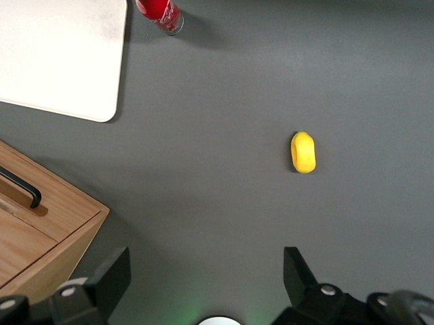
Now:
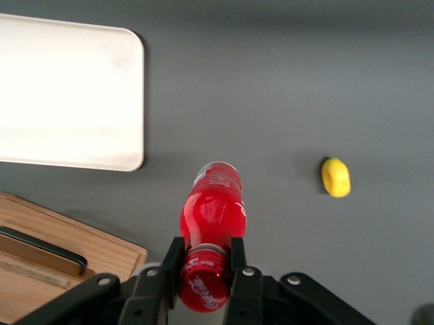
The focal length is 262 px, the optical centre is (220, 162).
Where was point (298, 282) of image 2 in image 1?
on the gripper
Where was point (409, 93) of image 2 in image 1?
[382, 76]
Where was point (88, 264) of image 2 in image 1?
[43, 201]
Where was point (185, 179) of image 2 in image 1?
[154, 139]
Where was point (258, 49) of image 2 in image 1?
[233, 17]
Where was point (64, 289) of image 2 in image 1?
[12, 214]
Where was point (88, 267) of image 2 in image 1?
[42, 204]
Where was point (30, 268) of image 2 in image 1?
out of view
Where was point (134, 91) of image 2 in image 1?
[116, 45]
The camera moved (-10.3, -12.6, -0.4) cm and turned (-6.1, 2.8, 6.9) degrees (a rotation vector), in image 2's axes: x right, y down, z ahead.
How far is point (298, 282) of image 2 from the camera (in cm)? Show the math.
Same point in image 1: it moves with the camera, so can't triangulate
Estimated depth ≈ 9.9 cm
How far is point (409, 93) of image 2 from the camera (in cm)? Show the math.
Same point in image 1: (382, 76)
Lens distortion: small
Corrected for the turn = (382, 76) rotated by (6.1, -2.8, -6.9) degrees = (358, 28)
Shift in y = 28 − 93 = -65 px
Pixels from centre = 28 − 162 = -134 px
Depth = (focal length × move down − pixels from centre × move ahead) / shift = (262 × (-12.6) − (-134) × (-0.4)) / (-65) = (-3301.2 − 53.6) / (-65) = -3354.8 / (-65) = 51.6 cm
